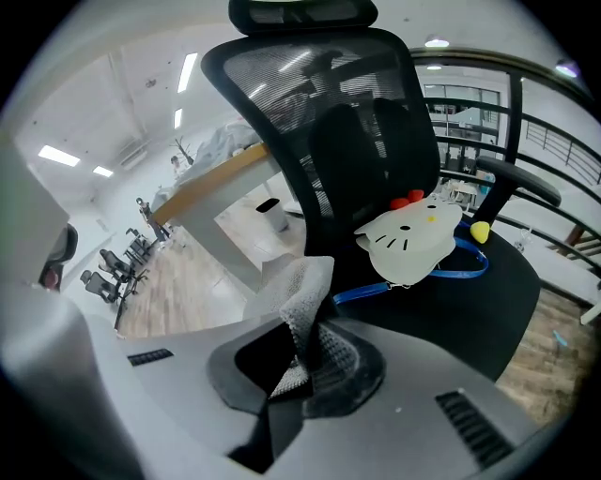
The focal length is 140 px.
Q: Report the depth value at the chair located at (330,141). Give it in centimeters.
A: 23.2 cm
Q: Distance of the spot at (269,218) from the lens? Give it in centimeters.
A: 127.2 cm
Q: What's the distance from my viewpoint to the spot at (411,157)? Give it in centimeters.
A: 27.4 cm
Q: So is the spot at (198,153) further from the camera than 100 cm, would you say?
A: nope
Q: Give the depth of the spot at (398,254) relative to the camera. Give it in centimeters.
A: 21.3 cm
